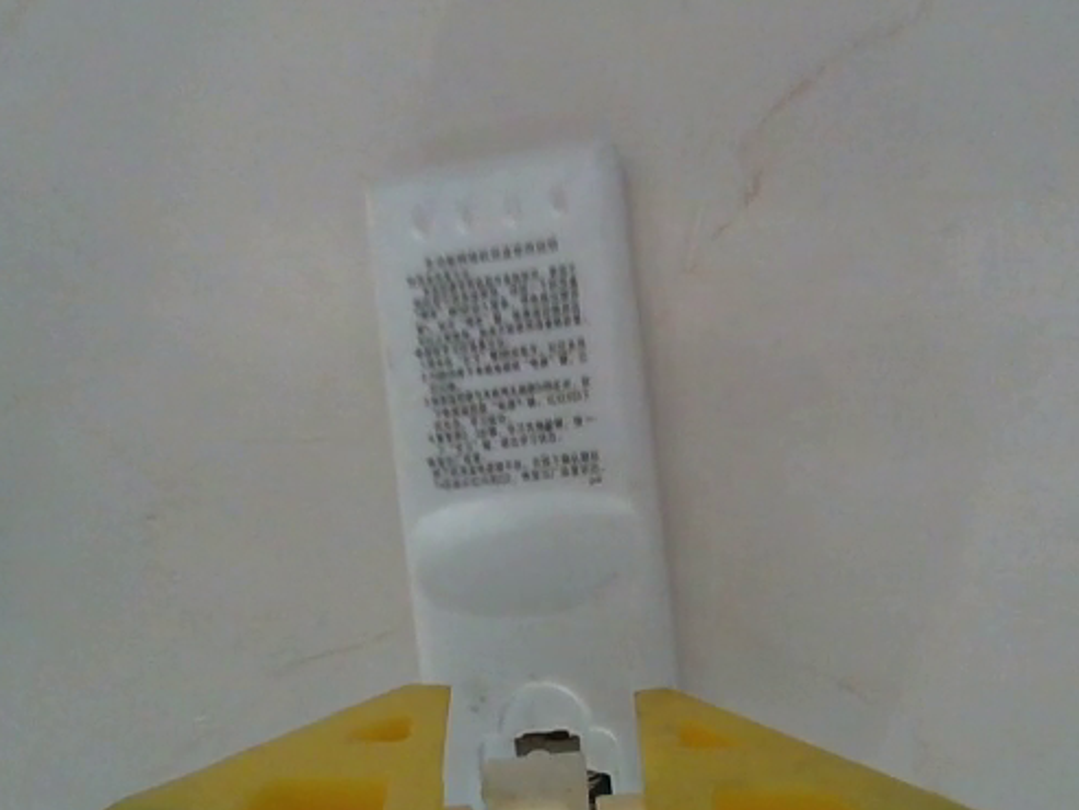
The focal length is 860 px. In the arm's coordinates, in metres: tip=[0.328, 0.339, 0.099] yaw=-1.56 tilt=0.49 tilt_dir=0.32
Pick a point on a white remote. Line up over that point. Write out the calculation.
White remote: pixel (504, 274)
Spot straight below the gripper: (600, 617)
Error right in the picture ≈ -0.017 m
Error up in the picture ≈ 0.060 m
Picture right, in the arm's axes = (cos(yaw), sin(yaw)) = (cos(-1.56), sin(-1.56)) = (0.011, -1.000)
Picture up, in the arm's axes = (-sin(yaw), cos(yaw)) = (1.000, 0.011)
Move = error right * picture right + error up * picture up = -0.017 * (0.011, -1.000) + 0.060 * (1.000, 0.011) = (0.060, 0.018) m
Target = tip + move = (0.328, 0.339) + (0.060, 0.018) = (0.388, 0.357) m
Length of the move = sqrt(0.060^2 + 0.018^2) = 0.063 m
Lined up before the move (within 0.02 m)? 0.063 >= 0.02, so no
